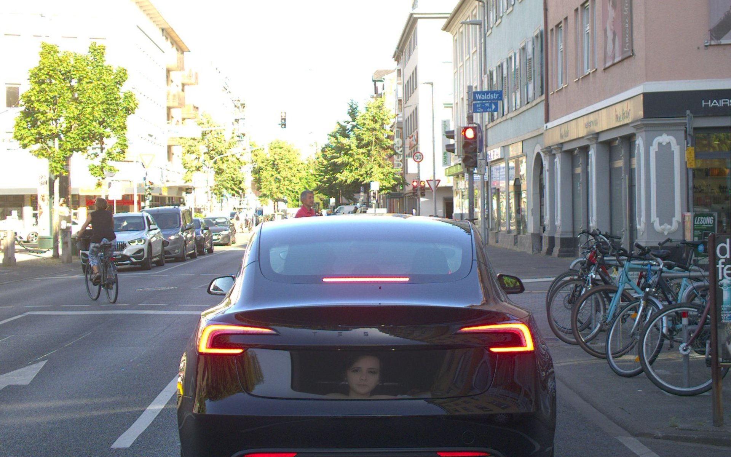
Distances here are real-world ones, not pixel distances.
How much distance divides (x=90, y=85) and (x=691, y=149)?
24.1 metres

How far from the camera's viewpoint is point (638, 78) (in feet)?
95.3

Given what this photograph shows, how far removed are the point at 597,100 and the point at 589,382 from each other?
23.3 meters

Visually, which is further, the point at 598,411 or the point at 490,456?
the point at 598,411

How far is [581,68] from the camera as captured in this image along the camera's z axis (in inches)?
1413

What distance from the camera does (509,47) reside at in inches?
2013

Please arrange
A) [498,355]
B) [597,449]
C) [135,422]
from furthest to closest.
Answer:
1. [135,422]
2. [597,449]
3. [498,355]

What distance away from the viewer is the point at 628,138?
30693mm

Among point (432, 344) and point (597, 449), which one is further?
point (597, 449)

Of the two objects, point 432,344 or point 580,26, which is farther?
point 580,26

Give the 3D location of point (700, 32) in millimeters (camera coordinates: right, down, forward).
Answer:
(6967, -3915, 26946)

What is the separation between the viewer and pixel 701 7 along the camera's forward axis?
1060 inches

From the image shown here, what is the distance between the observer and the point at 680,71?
88.8 ft

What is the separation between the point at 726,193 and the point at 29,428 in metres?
26.2

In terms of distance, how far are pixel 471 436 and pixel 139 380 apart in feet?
20.7

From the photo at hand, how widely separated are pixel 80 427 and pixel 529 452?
4.33 meters

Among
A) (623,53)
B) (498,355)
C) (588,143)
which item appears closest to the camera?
(498,355)

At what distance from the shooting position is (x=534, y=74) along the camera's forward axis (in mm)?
44955

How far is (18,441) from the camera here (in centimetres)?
858

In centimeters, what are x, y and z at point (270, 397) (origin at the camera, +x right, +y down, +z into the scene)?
(-40, 75, 570)

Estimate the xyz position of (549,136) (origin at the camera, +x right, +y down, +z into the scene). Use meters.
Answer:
(5.94, -2.77, 41.57)

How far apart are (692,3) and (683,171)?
345 cm

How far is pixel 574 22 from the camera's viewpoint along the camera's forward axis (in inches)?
1446
